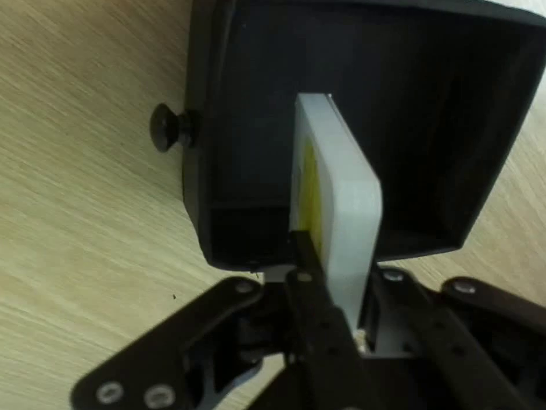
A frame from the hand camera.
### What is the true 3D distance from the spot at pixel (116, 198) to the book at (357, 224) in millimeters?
The distance from the spot at pixel (116, 198) to the book at (357, 224) is 170 millimetres.

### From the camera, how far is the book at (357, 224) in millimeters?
The book at (357, 224) appears at a camera distance of 126 millimetres.

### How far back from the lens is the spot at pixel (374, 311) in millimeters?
The spot at pixel (374, 311) has a depth from the camera of 130 millimetres.

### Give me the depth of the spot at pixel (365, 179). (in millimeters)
The camera is separated from the spot at pixel (365, 179) by 127 millimetres.

